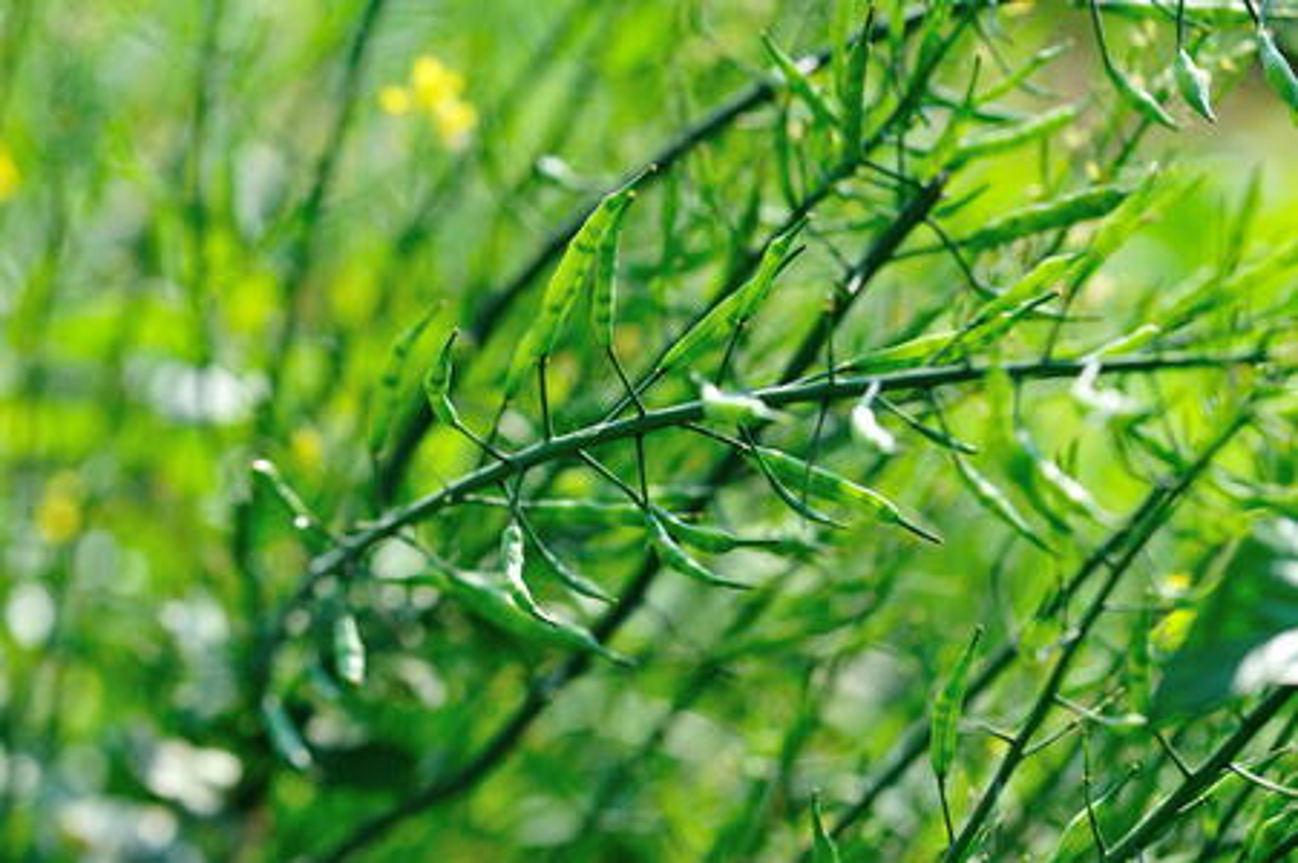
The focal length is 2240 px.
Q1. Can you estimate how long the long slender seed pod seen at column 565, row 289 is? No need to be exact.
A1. Roughly 5cm.

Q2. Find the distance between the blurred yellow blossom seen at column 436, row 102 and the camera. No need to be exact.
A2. Roughly 69cm.

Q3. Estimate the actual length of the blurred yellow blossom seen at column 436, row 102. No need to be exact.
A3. Roughly 3cm.

